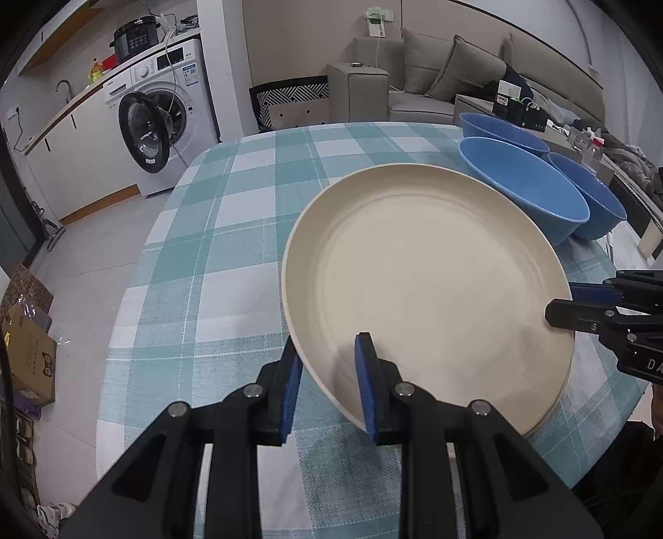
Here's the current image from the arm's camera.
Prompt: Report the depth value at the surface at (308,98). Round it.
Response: The range from the camera to the surface at (308,98) is 146cm.

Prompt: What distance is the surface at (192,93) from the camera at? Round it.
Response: The surface at (192,93) has a depth from the camera of 88cm.

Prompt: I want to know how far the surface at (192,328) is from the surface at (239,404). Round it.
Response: The vector from the surface at (192,328) to the surface at (239,404) has a length of 16cm.

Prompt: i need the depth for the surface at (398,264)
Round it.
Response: The range from the camera to the surface at (398,264) is 16cm.

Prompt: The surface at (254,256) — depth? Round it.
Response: In this image, the depth of the surface at (254,256) is roughly 25cm.

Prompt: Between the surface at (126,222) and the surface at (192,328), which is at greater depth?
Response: As for the surface at (126,222) and the surface at (192,328), the farther away is the surface at (126,222).

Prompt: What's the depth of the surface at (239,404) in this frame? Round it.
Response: From the look of it, the surface at (239,404) is 7cm from the camera.

